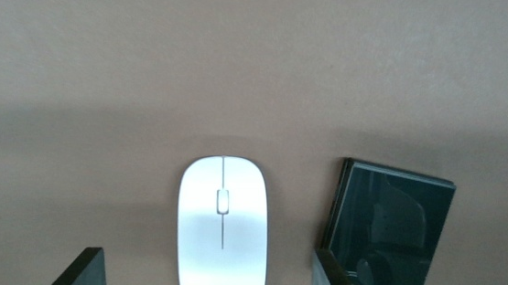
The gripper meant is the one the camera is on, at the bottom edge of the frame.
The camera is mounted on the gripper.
### Determine how far the end effector tips are from the mouse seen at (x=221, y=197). Measure in inches.
2.4 inches.

